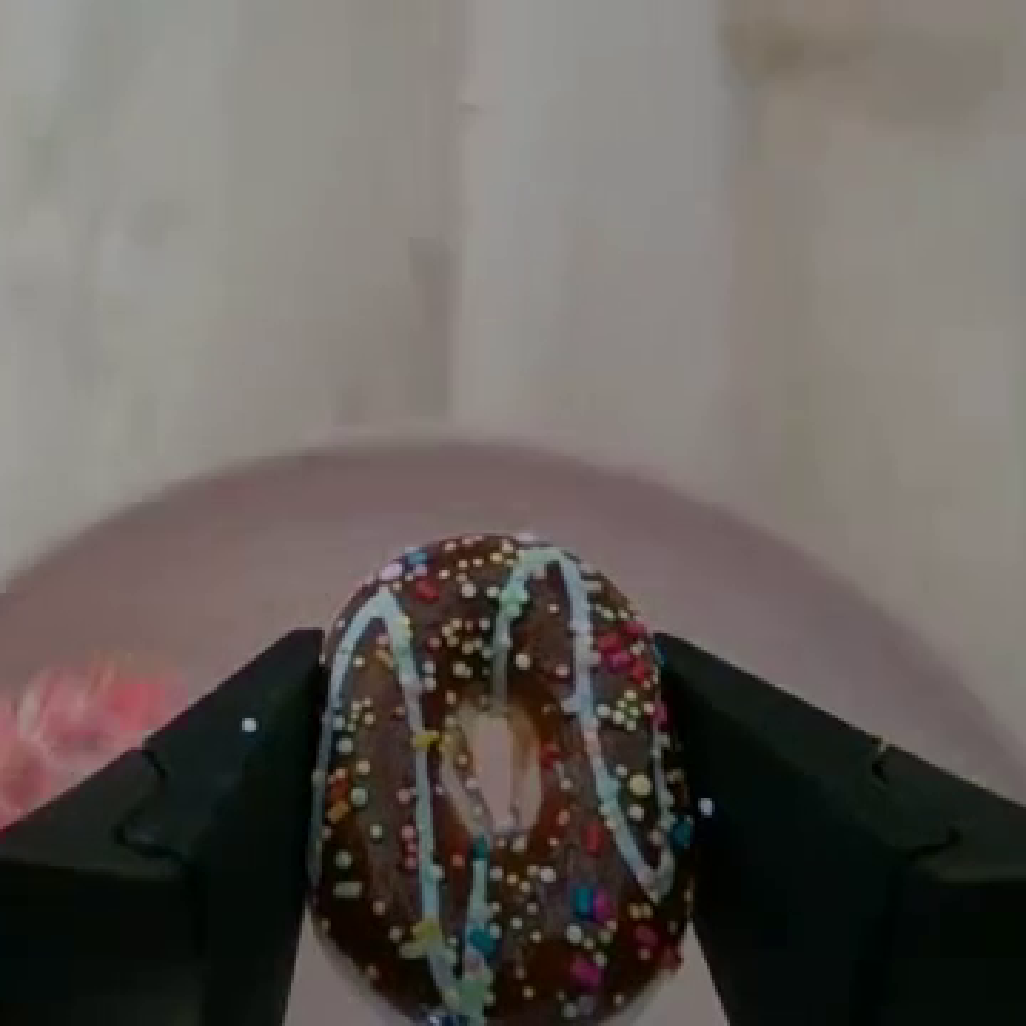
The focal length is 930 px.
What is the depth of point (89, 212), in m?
0.17
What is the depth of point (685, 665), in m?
0.09
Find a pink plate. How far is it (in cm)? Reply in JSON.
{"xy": [226, 565], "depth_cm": 15.4}
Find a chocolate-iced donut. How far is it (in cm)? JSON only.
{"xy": [503, 913], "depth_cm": 7.8}
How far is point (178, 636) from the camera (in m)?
0.15
